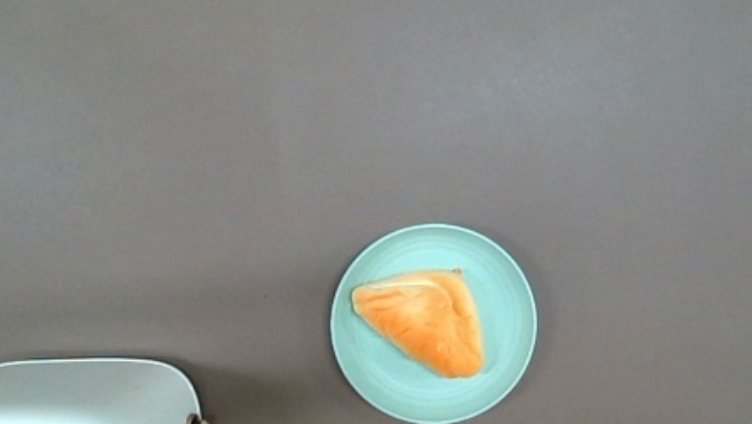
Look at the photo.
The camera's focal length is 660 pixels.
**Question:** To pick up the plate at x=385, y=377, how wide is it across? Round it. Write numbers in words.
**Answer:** Twenty centimetres

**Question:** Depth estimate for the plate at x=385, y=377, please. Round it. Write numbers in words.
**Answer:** Sixty-five centimetres

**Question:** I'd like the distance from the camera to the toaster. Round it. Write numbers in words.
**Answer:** Fifty-three centimetres

